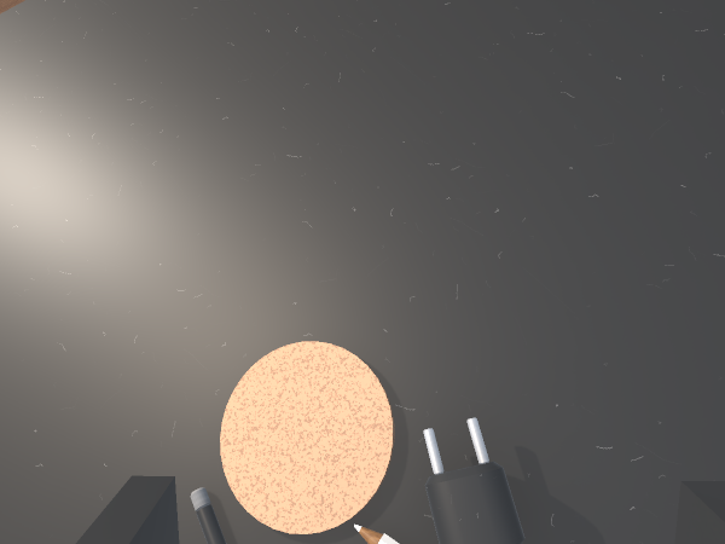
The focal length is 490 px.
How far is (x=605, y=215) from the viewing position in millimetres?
238

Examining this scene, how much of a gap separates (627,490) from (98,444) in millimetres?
251

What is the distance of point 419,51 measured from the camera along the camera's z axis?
29.9 cm

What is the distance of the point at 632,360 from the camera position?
0.214m

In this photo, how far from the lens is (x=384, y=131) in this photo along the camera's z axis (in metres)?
0.284

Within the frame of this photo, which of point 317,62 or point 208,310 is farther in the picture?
point 317,62

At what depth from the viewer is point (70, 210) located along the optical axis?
318 mm

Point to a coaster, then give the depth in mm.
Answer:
(307, 438), 230 mm

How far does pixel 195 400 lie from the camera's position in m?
0.253

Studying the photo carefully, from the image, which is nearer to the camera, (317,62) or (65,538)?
(65,538)

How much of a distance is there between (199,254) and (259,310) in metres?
0.054

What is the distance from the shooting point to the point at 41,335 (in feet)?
0.948

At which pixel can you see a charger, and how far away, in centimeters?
[471, 505], 18.7 centimeters

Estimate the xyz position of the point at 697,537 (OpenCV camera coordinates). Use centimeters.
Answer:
(5.9, 4.7, 8.8)

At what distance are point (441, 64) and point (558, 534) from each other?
9.83 inches

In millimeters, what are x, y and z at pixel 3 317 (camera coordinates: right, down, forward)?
(-221, 28, 300)

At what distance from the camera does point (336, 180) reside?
280mm

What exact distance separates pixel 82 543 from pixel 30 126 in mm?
375
